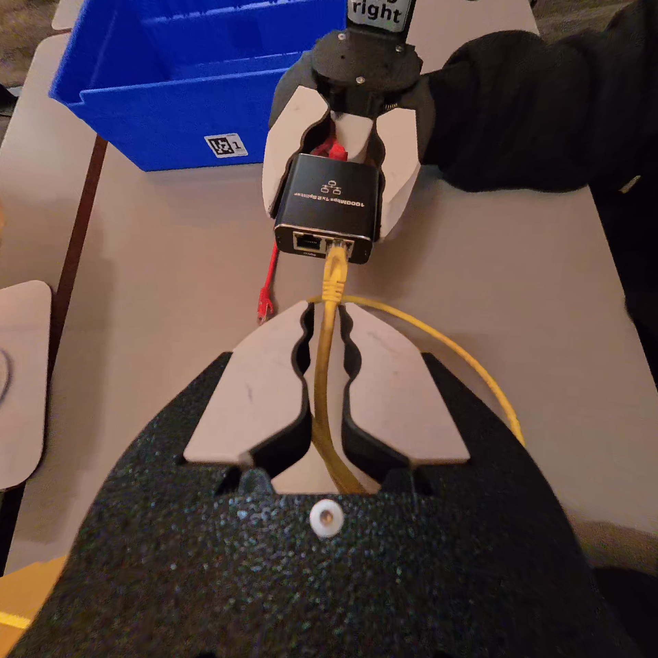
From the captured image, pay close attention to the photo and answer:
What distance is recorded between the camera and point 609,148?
0.25 meters

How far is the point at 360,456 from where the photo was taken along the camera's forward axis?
0.07 m

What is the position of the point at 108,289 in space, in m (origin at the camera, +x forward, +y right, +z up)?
(0.322, -0.257, 0.046)

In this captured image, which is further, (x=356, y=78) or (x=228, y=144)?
(x=228, y=144)

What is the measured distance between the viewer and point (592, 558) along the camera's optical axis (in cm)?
20.7

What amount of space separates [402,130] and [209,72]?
0.39 m

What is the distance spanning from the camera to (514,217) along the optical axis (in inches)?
11.26

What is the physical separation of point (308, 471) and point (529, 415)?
0.649 ft

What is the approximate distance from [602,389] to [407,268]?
0.648ft

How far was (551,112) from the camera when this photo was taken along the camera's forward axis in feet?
0.78

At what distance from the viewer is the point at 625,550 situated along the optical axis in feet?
0.68

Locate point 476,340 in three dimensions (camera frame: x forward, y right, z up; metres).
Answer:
(0.259, 0.138, -0.011)

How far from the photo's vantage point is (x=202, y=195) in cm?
34.2

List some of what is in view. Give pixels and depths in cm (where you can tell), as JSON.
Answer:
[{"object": "black switch", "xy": [329, 203], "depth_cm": 14.8}, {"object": "yellow cord", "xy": [334, 273]}, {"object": "grey table", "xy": [463, 267], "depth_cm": 27.9}, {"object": "blue bin", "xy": [171, 117], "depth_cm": 28.2}]

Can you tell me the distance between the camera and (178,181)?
353 mm

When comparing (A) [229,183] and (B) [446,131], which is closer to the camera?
(B) [446,131]

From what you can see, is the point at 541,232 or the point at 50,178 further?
the point at 50,178

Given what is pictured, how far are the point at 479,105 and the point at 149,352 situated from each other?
0.39 m
